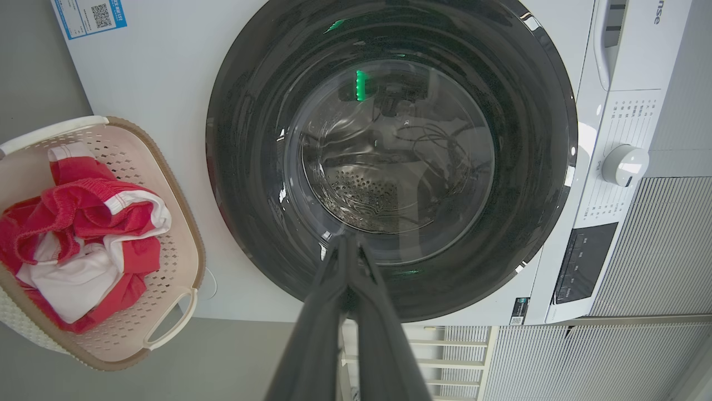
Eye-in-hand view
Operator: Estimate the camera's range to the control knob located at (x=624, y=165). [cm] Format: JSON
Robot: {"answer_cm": 31.2}
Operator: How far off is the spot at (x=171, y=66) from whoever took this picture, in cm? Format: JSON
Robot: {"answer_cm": 33.1}
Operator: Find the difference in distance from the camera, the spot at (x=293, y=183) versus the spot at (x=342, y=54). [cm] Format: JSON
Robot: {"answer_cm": 10.0}
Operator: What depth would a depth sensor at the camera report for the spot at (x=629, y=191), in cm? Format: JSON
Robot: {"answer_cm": 33.7}
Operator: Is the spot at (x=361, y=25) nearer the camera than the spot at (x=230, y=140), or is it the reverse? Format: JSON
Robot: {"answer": "spot at (x=361, y=25)"}
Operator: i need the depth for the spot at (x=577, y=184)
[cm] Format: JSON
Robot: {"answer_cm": 33.5}
